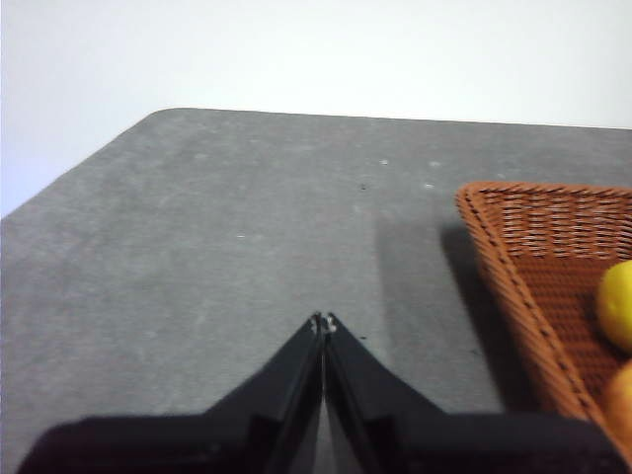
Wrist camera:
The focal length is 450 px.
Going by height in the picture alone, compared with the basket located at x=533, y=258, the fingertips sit lower.
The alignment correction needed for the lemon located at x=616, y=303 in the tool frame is 17.8 cm to the right and 6.2 cm down.
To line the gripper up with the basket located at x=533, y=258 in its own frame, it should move 17.6 cm to the right and 7.7 cm down.
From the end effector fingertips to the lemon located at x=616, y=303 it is 22.7 cm.
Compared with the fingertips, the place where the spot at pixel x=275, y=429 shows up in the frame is lower.
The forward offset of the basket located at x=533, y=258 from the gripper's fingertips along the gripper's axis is 23.3 cm.
